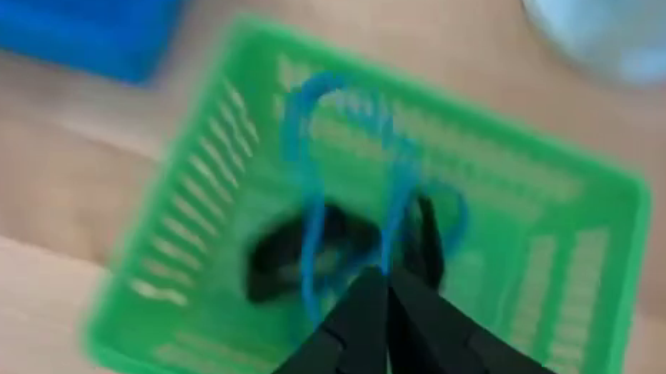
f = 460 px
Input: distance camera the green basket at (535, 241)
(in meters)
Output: The green basket at (535, 241) sits about 0.194 meters away.
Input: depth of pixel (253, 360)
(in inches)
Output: Roughly 7.0 inches.
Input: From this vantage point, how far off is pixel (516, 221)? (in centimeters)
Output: 19.9 centimeters, roughly.
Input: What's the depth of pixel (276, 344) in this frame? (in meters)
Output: Its depth is about 0.182 meters.
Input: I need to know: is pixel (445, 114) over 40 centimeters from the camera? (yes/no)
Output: no
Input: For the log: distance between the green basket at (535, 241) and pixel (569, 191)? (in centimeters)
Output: I'd say 3.1 centimeters.
